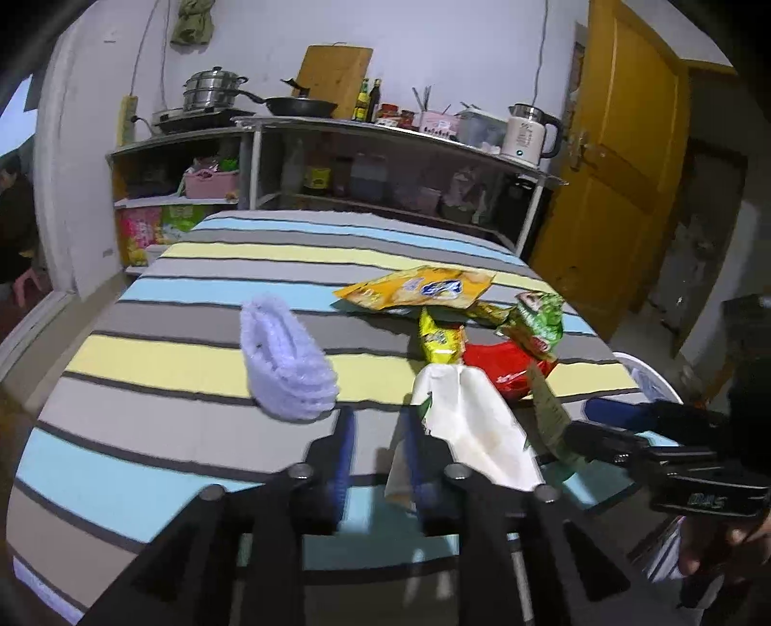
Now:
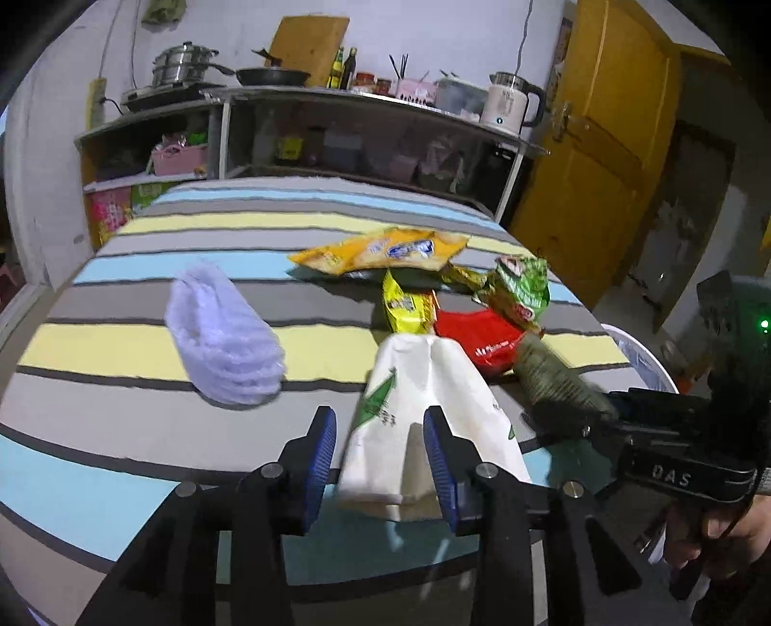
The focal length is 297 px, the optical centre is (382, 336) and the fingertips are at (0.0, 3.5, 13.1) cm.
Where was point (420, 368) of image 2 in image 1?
[451, 392]
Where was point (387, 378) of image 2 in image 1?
[425, 400]
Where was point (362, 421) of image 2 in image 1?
[402, 436]
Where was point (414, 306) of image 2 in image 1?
[446, 340]
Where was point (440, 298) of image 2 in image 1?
[467, 332]
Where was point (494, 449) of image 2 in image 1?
[511, 461]
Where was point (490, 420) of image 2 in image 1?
[508, 437]
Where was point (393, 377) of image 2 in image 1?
[430, 399]
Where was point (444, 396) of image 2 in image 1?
[471, 416]
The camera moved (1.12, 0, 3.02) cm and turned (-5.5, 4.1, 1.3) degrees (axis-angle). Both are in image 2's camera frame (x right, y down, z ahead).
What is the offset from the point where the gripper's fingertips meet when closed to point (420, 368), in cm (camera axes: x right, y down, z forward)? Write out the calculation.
Same point in image 1: (451, 392)
Lens distortion: too large to triangulate
Depth: about 14.4 cm
Right of the camera = (x - centre x) * depth / focal length = (420 - 382) * 14.4 / 297 = 1.8 cm
Down from the camera = (y - centre y) * depth / focal length = (368 - 336) * 14.4 / 297 = 1.6 cm
From the fingertips = (right, down, depth) - fingertips = (1.8, 1.6, 14.4) - (0.0, 3.5, 13.1) = (1.8, -1.9, 1.3) cm
Between the fingers? no
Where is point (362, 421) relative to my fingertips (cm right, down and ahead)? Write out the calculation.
Same point in image 1: (402, 436)
Lens distortion: too large to triangulate
Depth: about 12.4 cm
Right of the camera = (x - centre x) * depth / focal length = (362 - 382) * 12.4 / 297 = -0.8 cm
Down from the camera = (y - centre y) * depth / focal length = (421 - 336) * 12.4 / 297 = 3.5 cm
From the fingertips = (right, down, depth) - fingertips = (-0.8, 3.5, 12.4) - (0.0, 3.5, 13.1) = (-0.8, 0.0, -0.7) cm
Between the fingers? yes
